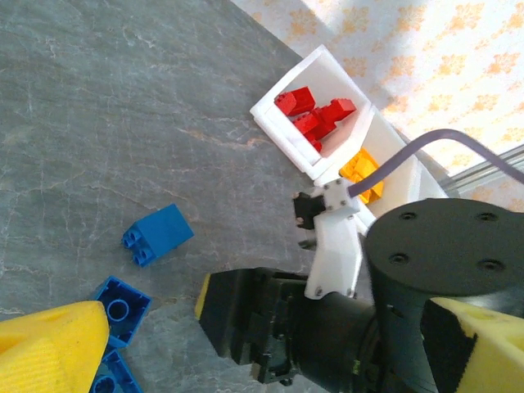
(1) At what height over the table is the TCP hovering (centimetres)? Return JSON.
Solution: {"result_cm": 18.3}
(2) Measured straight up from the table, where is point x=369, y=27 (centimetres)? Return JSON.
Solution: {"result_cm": 10.5}
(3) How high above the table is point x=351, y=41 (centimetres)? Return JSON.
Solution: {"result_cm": 6.7}
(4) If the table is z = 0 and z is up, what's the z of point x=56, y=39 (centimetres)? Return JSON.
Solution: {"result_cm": 0.0}
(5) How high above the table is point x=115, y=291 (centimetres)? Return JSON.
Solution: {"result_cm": 3.5}
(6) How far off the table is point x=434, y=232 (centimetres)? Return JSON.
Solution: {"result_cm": 21.0}
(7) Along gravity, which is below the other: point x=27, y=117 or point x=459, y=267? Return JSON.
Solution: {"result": "point x=27, y=117"}
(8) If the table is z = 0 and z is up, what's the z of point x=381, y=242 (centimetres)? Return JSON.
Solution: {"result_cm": 19.4}
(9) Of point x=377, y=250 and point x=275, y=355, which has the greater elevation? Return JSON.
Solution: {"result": "point x=377, y=250"}
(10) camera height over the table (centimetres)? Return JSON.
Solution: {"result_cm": 26.1}
